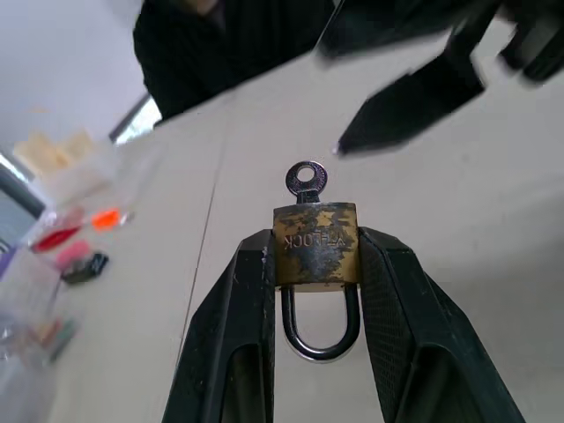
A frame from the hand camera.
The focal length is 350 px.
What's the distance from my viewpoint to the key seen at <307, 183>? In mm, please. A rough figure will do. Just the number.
113

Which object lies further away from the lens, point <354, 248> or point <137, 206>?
point <137, 206>

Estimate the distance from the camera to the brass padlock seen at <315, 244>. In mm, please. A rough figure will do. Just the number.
93

